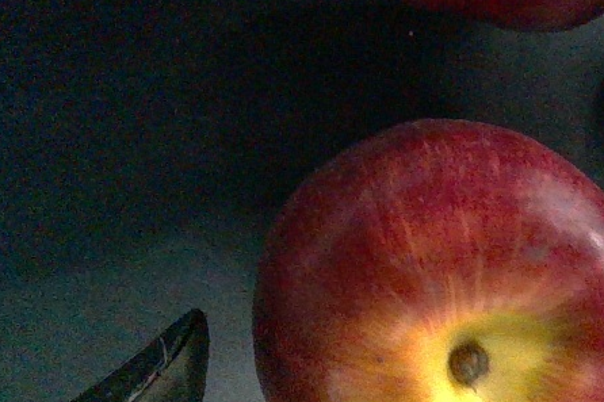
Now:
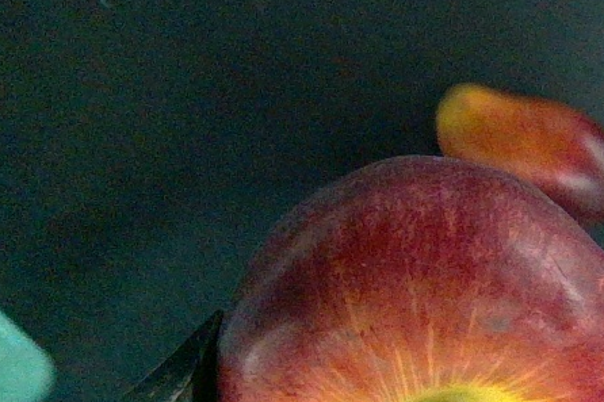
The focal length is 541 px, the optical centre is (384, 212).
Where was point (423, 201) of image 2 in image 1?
moved
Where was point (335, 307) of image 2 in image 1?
moved
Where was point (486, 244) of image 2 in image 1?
moved
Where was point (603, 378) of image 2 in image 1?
moved
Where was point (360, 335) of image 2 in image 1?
moved
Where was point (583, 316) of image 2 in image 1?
moved
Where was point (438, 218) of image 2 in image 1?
moved
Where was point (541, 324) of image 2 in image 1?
moved
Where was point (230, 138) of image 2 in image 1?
out of view
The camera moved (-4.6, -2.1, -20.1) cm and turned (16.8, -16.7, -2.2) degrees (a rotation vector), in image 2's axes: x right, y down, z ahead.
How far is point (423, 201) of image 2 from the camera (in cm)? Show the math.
In image 1: it moved, so can't triangulate
Depth ≈ 7.5 cm
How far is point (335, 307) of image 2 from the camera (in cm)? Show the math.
In image 1: it moved, so can't triangulate
Depth ≈ 7.0 cm
